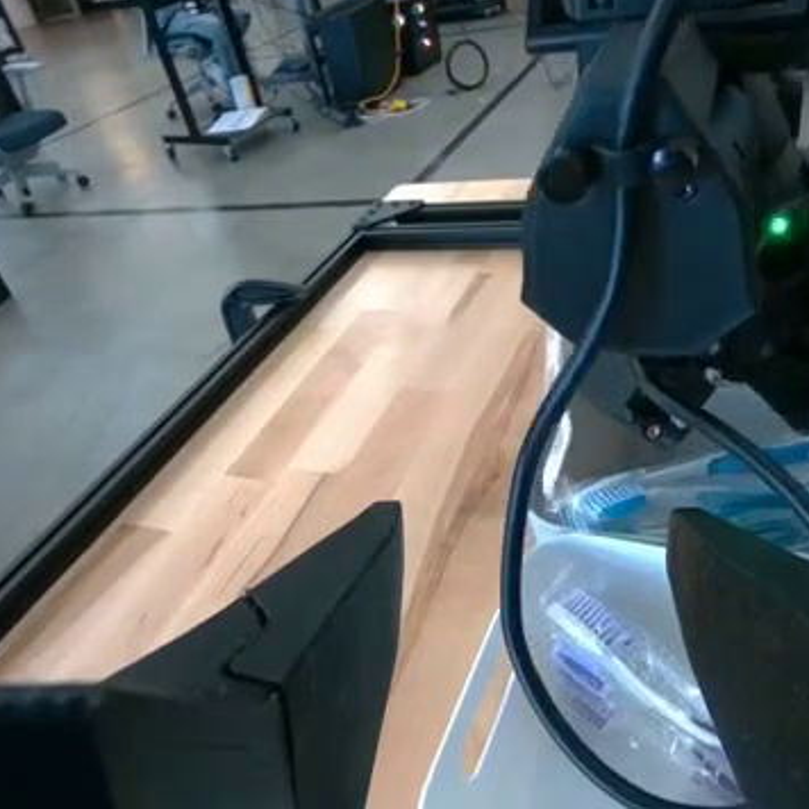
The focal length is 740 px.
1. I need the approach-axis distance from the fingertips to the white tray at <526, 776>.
About 11.7 cm.
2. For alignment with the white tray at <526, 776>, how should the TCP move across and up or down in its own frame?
Right 1.1 cm, down 17.2 cm.
